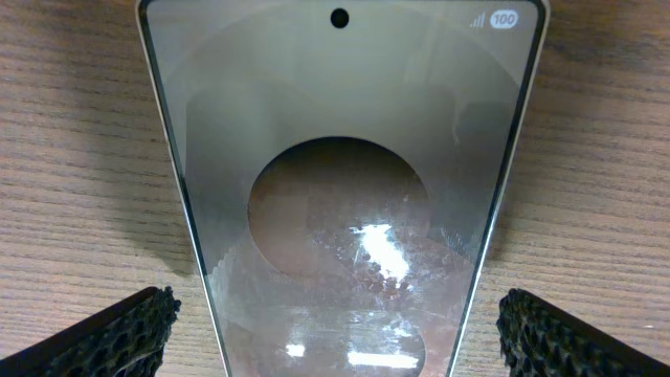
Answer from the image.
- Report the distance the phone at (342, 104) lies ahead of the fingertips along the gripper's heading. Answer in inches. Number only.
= 0.3
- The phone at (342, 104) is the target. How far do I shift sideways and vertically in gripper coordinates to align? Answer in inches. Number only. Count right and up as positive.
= 0.1, 2.2
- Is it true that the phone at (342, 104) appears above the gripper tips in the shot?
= Yes.
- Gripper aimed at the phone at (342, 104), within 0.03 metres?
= No.
